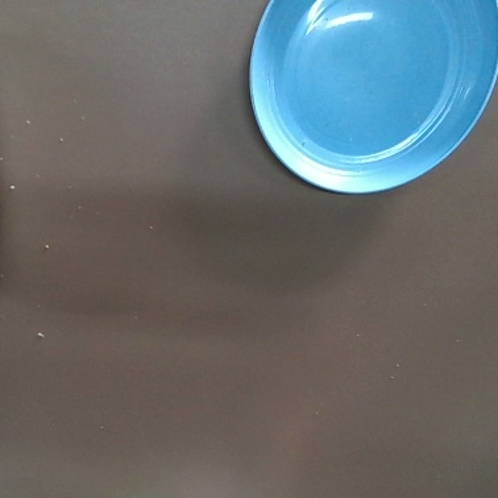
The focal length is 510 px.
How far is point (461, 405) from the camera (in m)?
0.577
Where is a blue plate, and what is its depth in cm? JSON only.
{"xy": [370, 88], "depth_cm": 43.2}
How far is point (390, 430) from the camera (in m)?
0.597
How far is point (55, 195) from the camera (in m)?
0.488
